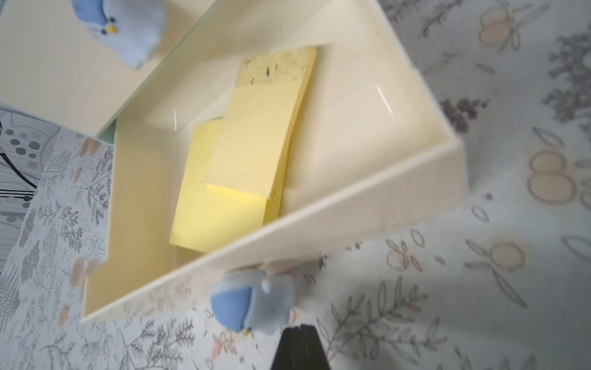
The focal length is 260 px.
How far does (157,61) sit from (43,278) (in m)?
0.35

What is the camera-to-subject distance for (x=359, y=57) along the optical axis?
0.13 m

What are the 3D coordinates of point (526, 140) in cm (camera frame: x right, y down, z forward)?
(7.8, -1.4, 8.8)

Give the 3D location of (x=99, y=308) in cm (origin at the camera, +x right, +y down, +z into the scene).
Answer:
(-9.7, 5.7, 13.0)

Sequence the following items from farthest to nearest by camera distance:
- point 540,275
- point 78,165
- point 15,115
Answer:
1. point 15,115
2. point 78,165
3. point 540,275

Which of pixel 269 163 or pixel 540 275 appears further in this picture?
pixel 269 163

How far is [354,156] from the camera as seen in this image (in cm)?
12.0

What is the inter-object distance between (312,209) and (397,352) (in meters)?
0.06

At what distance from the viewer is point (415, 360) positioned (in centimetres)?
8.9

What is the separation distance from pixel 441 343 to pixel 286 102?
11.5 cm

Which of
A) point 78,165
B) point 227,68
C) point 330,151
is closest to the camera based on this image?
point 330,151

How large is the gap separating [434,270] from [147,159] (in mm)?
184

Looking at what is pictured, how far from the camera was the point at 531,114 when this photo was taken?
0.09 meters

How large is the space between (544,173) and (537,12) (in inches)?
2.28

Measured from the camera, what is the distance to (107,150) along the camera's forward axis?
31.7 cm

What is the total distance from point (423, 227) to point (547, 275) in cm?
3.6

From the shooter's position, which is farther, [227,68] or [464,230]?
[227,68]

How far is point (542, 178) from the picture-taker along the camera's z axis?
8.3 centimetres

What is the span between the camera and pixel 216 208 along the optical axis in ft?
0.49

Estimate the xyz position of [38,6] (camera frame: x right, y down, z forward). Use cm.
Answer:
(-10.2, -6.6, 10.7)

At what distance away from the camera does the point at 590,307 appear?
0.229 ft

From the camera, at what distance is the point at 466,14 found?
0.11 m

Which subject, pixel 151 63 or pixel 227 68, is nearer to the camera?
pixel 151 63
